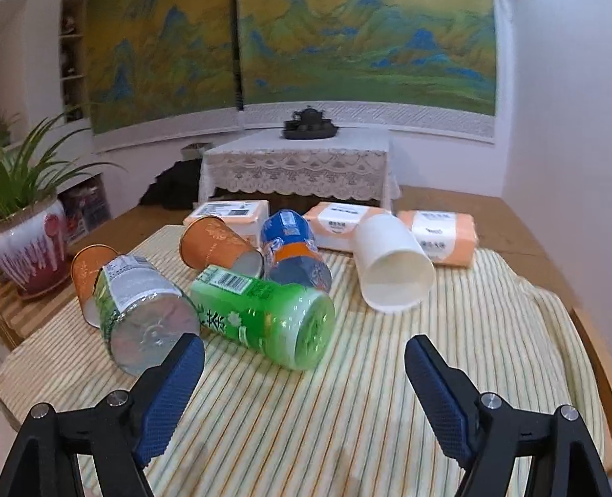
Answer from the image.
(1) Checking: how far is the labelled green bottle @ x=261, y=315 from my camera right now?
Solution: Approximately 21.6 centimeters.
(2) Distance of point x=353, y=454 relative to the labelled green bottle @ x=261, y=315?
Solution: Somewhere around 12.2 centimeters.
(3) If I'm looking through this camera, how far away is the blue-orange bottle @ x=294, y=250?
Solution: The blue-orange bottle @ x=294, y=250 sits about 28.5 centimeters away.
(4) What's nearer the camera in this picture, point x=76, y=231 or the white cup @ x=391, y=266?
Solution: The closer one is the white cup @ x=391, y=266.
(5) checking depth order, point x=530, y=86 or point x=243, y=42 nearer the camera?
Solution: Point x=530, y=86 sits closer.
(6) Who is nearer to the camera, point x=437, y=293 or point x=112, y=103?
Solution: Point x=437, y=293 is nearer the lens.
